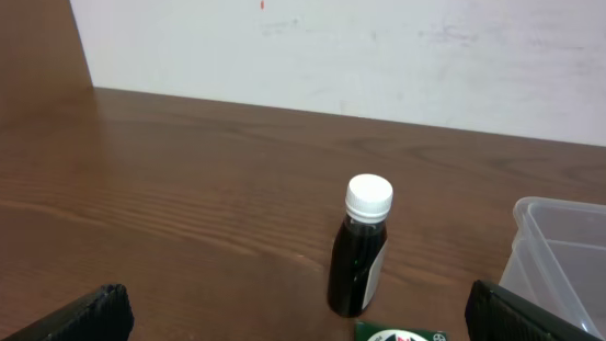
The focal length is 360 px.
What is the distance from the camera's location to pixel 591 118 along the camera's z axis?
532 mm

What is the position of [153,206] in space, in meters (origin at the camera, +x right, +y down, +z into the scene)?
(-0.163, 0.039, 0.381)

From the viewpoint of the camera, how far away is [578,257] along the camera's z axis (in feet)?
0.871

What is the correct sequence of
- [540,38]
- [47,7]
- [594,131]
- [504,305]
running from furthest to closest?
[47,7] → [594,131] → [540,38] → [504,305]

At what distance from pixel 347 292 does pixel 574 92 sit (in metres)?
0.482

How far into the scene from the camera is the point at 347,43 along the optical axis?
552mm

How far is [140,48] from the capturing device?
2.074ft

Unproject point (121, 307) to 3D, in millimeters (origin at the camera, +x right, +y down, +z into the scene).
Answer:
(-47, 35, 89)

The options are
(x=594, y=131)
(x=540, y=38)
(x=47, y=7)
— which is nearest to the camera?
(x=540, y=38)

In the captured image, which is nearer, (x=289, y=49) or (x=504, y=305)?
(x=504, y=305)

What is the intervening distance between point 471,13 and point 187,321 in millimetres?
515

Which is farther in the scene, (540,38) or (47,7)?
(47,7)

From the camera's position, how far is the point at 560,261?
10.60 inches

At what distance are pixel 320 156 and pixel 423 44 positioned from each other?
0.229 metres

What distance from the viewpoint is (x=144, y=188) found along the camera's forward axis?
0.408 meters

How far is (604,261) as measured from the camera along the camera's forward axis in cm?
26.4

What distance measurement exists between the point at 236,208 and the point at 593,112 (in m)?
0.528

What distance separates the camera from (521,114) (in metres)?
0.548

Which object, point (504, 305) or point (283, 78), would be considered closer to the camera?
point (504, 305)

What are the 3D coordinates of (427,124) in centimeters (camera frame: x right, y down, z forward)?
(20.3, -7.5, 58.7)

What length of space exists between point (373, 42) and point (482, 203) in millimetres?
284

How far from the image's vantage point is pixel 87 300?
7.7 cm

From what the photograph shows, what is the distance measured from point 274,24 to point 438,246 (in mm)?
411
